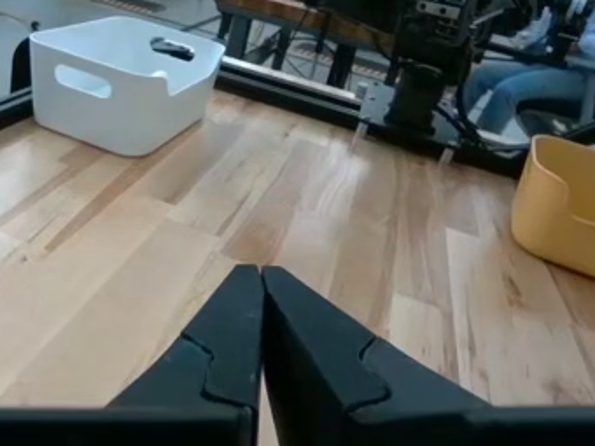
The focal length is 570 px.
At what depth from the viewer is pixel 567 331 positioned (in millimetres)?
453

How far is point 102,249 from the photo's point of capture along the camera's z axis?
37.6 centimetres

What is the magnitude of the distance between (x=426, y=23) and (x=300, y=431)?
539 mm

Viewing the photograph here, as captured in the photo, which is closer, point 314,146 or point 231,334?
point 231,334

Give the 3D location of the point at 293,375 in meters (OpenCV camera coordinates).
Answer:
(-0.001, 0.021, 0.080)

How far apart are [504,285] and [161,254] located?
0.914 ft

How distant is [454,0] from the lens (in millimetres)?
530

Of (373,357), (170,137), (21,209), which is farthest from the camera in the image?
(170,137)

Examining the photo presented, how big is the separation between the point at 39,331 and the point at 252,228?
7.91 inches

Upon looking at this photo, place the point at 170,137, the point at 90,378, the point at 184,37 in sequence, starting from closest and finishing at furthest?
1. the point at 90,378
2. the point at 170,137
3. the point at 184,37

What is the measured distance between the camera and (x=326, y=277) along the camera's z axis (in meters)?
0.425

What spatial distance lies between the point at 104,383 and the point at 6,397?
0.047 metres

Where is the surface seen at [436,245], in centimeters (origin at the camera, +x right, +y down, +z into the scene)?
(11.8, 1.9, 51.9)

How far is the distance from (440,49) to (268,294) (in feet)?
2.139

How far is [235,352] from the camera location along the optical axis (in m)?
0.070

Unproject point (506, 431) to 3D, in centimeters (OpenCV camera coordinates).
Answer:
(1.3, 1.3, 3.8)

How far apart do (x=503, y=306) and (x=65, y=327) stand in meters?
0.320

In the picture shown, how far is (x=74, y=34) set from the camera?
0.545 metres

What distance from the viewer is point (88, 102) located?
482 mm

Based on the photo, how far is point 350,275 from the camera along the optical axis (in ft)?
1.433

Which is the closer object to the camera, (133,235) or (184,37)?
(133,235)

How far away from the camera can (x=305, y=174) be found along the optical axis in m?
0.579

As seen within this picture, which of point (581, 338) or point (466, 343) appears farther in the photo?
point (581, 338)
